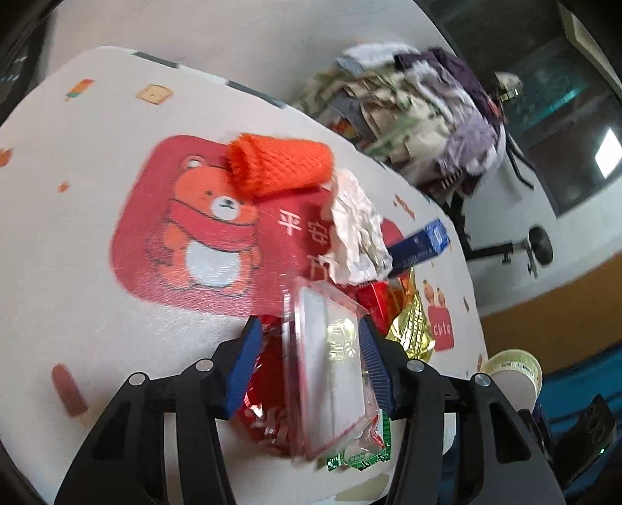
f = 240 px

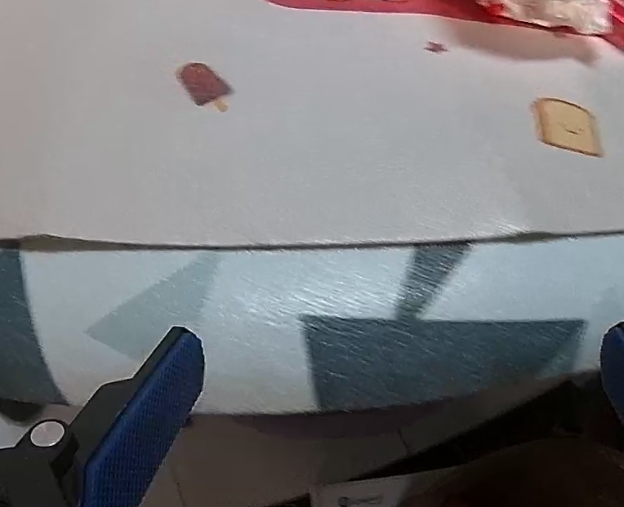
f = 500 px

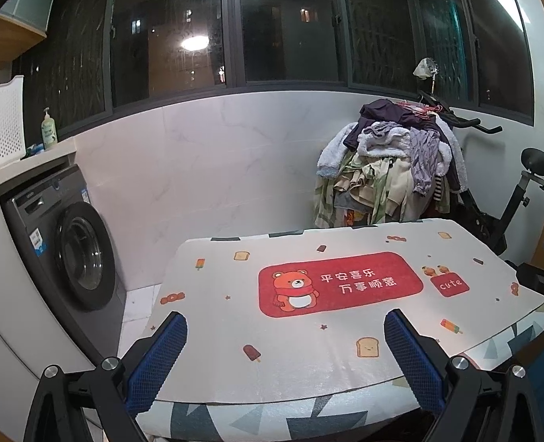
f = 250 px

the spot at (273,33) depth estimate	119.6 centimeters
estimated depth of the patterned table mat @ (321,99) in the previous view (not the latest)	25.1 centimeters
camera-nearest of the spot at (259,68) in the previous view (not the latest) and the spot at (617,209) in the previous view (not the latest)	the spot at (617,209) in the previous view (not the latest)
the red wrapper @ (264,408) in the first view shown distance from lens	11.8 centimeters
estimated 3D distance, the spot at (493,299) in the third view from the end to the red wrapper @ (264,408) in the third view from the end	149.6 centimeters
